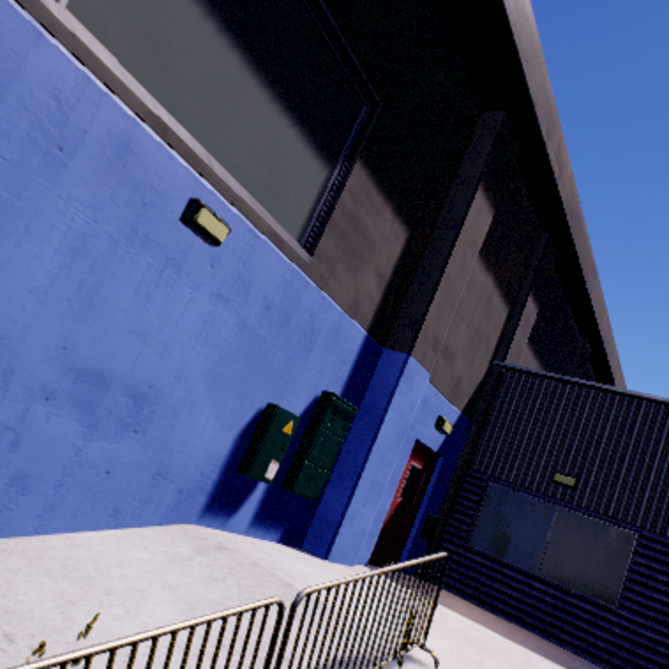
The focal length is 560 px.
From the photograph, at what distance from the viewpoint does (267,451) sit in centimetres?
744

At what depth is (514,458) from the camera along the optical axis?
11.8 m

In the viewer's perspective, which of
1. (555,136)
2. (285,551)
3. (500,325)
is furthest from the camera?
(500,325)

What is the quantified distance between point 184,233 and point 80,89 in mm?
1593

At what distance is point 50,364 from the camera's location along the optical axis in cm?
526

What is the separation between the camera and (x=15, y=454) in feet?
16.9

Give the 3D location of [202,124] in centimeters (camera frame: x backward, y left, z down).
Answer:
(-624, 140, -222)

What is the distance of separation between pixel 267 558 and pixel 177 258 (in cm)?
364

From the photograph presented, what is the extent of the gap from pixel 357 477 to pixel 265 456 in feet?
6.53

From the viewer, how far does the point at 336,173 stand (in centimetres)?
801

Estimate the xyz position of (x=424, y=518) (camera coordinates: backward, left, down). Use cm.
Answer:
(-1144, -188, 383)

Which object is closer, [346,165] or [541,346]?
[346,165]

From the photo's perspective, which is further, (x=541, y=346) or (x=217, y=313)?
(x=541, y=346)

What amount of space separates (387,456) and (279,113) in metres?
5.47

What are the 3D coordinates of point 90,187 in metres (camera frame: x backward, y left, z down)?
(-5.30, 2.19, -1.31)

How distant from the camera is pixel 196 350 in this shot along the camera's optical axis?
652 cm

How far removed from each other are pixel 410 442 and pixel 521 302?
16.1ft

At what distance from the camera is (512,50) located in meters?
9.28

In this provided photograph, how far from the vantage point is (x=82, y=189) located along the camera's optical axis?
524cm

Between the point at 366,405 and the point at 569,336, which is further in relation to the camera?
the point at 569,336

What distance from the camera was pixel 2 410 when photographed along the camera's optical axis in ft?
16.4

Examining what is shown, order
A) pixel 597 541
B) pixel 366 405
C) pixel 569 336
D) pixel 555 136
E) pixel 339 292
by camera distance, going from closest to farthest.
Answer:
pixel 339 292 → pixel 366 405 → pixel 597 541 → pixel 555 136 → pixel 569 336

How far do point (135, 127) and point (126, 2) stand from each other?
3.53 feet
